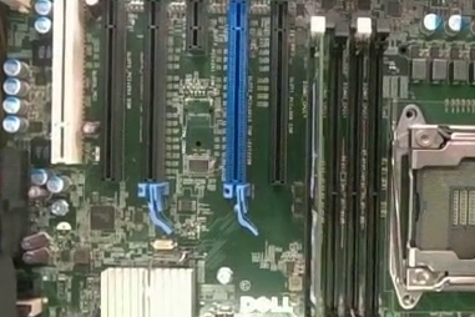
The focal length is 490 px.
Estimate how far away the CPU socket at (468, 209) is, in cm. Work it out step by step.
Real size: about 8.4 cm
Edges: (468, 125), (468, 291)
Size in pixels = 291 - 125 = 166 px
Depth = focal length * real size / size in pixels = 490 * 8.4 / 166 = 24.8 cm
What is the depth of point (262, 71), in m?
0.249
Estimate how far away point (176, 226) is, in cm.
24.8
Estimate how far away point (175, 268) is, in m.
0.245
